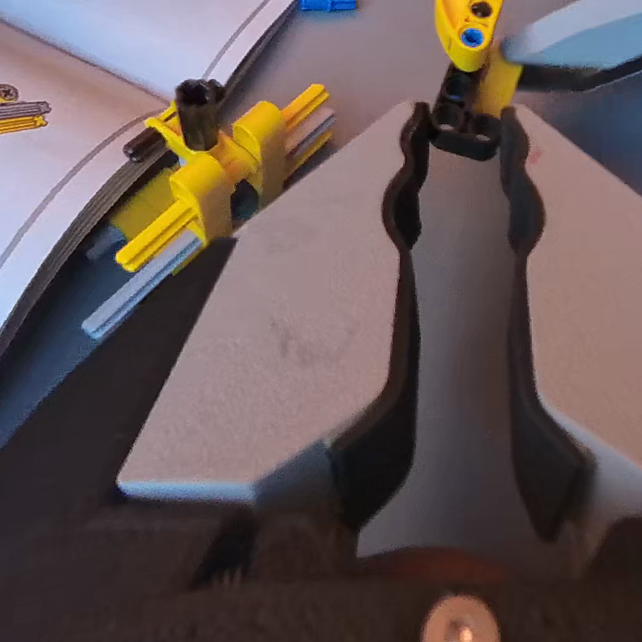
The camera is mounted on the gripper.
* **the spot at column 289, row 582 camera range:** 2.5in
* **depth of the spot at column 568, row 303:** 3.2in
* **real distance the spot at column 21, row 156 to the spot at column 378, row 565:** 4.3in
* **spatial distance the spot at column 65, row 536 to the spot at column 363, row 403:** 1.1in
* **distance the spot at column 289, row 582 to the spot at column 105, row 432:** 1.1in
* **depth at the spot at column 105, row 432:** 3.1in
